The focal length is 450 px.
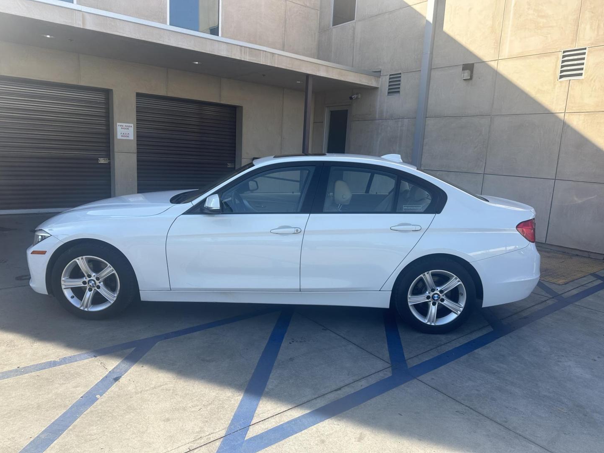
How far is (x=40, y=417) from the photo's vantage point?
9.51 feet

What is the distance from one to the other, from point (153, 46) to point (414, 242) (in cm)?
665

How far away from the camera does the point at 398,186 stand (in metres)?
4.33

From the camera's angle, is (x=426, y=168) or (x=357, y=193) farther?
(x=426, y=168)

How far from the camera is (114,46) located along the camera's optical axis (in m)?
8.54

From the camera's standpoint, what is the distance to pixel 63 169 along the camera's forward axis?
993 centimetres

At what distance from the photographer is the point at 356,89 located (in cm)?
1221

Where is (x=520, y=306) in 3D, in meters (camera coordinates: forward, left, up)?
(5.46, -2.66, -0.97)

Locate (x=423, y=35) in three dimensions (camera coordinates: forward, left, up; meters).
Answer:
(10.61, -2.87, 4.50)

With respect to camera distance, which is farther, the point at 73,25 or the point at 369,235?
the point at 73,25

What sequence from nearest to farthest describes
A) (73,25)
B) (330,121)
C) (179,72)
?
1. (73,25)
2. (179,72)
3. (330,121)

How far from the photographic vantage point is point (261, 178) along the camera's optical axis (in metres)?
4.35

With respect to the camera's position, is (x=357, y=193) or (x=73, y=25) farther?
(x=73, y=25)

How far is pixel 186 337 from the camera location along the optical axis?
418cm

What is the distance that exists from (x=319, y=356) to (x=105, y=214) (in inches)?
95.4

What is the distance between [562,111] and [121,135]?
9172 mm

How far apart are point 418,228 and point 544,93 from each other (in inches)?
238

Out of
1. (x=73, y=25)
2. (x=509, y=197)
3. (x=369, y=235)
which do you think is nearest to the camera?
(x=369, y=235)

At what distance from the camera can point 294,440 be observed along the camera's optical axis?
9.20 ft

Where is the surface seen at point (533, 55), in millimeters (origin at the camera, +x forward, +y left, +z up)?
(8618, -4435, 3283)

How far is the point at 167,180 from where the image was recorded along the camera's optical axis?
451 inches

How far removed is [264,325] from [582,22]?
308 inches

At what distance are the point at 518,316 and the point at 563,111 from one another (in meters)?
4.98
